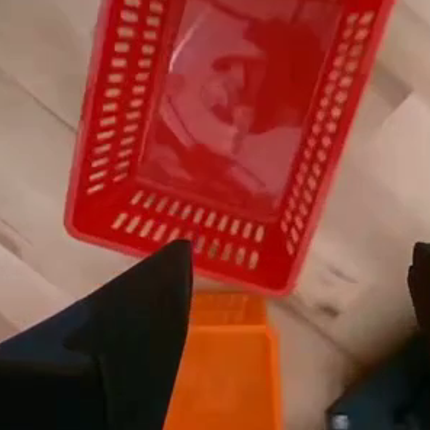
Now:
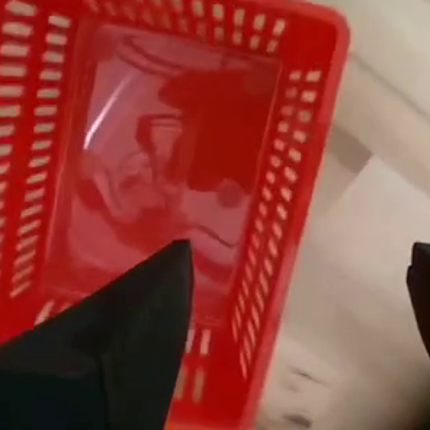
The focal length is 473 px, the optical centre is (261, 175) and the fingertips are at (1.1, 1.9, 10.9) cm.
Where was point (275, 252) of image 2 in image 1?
[318, 173]
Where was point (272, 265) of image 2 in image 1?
[315, 182]
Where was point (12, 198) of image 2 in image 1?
[122, 100]
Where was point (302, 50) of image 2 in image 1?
out of view
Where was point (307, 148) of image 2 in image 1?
[353, 81]
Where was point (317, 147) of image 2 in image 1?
[361, 82]
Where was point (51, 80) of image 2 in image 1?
[156, 10]
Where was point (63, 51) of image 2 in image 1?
out of view
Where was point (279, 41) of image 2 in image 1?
out of view
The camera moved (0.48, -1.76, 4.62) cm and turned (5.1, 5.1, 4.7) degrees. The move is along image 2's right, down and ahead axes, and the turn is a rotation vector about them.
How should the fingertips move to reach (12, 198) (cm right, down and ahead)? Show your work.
In image 1: (122, 100)
Lens distortion: small
Without the rotation = (122, 100) rotated by (-5.1, -5.1, -4.7) degrees = (72, 155)
Parallax in x = 72 − 12 = 60 px
Pixels from centre = 72 − 261 = -189 px
Depth = (focal length × move right − pixels from centre × move ahead) ÷ parallax = (473 × 0.48 − (-189) × 4.62) ÷ 60 = (227.04 − (-873.18)) ÷ 60 = 1100.22 ÷ 60 = 18.3 cm
Right of the camera = (x − centre x) × depth ÷ focal length = (12 − 261) × 18.3 ÷ 473 = -9.6 cm
Down from the camera = (y − centre y) × depth ÷ focal length = (198 − 175) × 18.3 ÷ 473 = 0.9 cm
Offset = (right, down, depth) − fingertips = (-9.6, 0.9, 18.3) − (1.1, 1.9, 10.9) = (-10.7, -1.0, 7.4) cm
Between the fingers? no
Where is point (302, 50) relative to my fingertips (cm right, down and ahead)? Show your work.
In image 1: out of view, so can't triangulate
Depth ≈ 17.2 cm
Right of the camera = (x − centre x) × depth ÷ focal length = (302 − 261) × 17.2 ÷ 473 = 1.5 cm
Down from the camera = (y − centre y) × depth ÷ focal length = (50 − 175) × 17.2 ÷ 473 = -4.5 cm
Offset = (right, down, depth) − fingertips = (1.5, -4.5, 17.2) − (1.1, 1.9, 10.9) = (0.4, -6.4, 6.3) cm
Between the fingers? no
